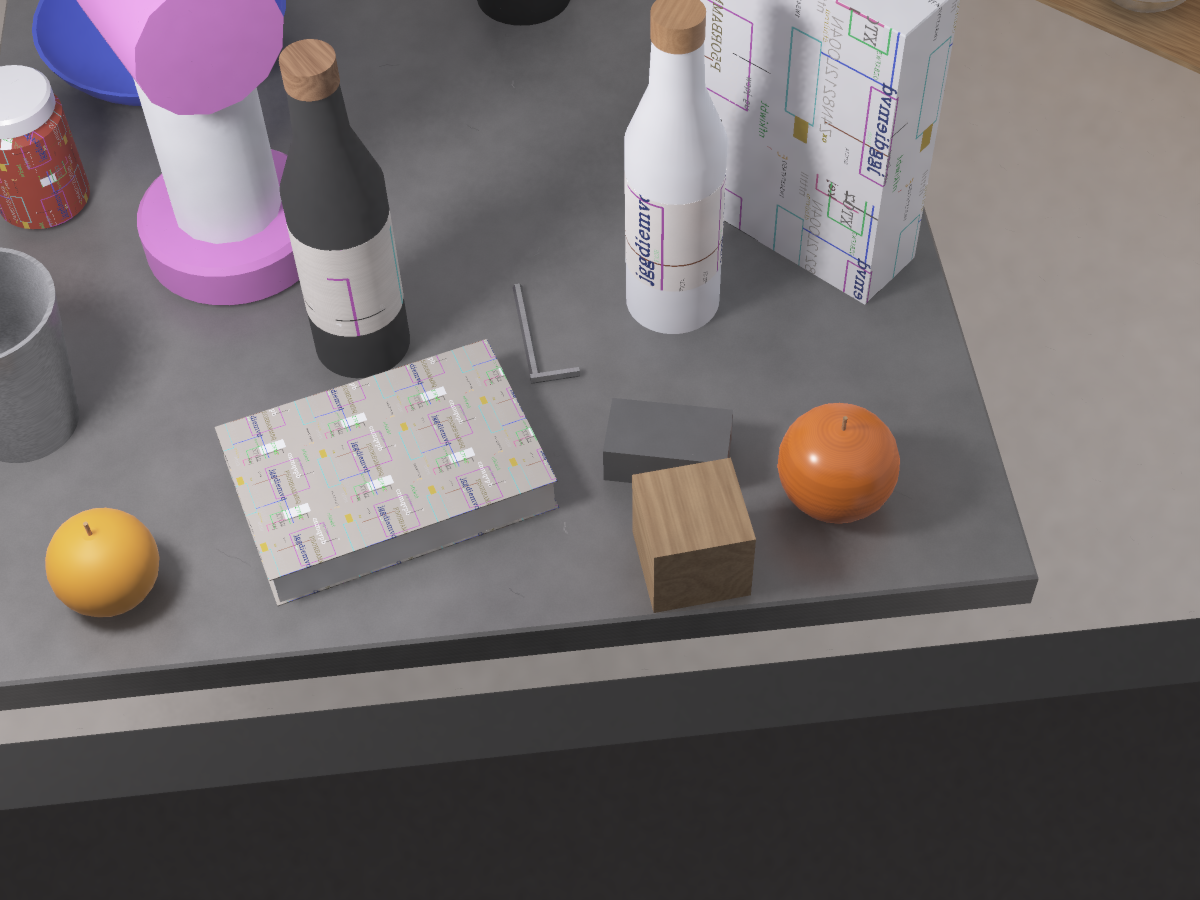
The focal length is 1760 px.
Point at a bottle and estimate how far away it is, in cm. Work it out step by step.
Position in the image: (339, 223)
Edges: (286, 219), (386, 197)
Span in pixels = √((386 - 286)² + (219 - 197)²) = 102 px
True span ≈ 5.8 cm
Distance = focal length × true span / span in pixels = 1760 × 5.8 / 102 = 100.1 cm
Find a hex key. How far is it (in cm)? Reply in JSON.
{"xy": [531, 347], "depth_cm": 110.2}
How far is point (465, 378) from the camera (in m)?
1.059
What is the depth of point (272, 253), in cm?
111.4
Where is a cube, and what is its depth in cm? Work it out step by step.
Position in the image: (693, 535)
Edges: (681, 466), (706, 602)
Span in pixels = √((706 - 681)² + (602 - 466)²) = 138 px
True span ≈ 7.8 cm
Distance = focal length × true span / span in pixels = 1760 × 7.8 / 138 = 99.5 cm
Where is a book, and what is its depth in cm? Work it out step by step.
Position in the image: (385, 470)
Edges: (246, 516), (526, 418)
Span in pixels = √((526 - 246)² + (516 - 418)²) = 297 px
True span ≈ 17.2 cm
Distance = focal length × true span / span in pixels = 1760 × 17.2 / 297 = 101.9 cm
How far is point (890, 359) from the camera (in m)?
1.097
